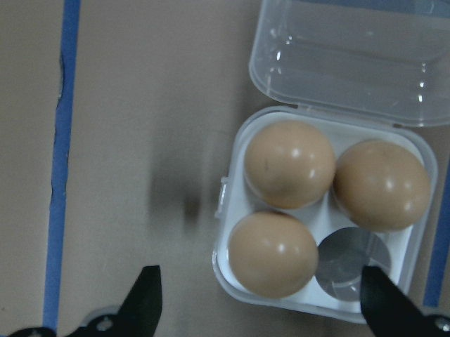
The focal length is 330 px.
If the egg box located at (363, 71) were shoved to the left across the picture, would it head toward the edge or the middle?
The middle
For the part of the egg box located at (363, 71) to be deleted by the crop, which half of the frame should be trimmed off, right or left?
Right
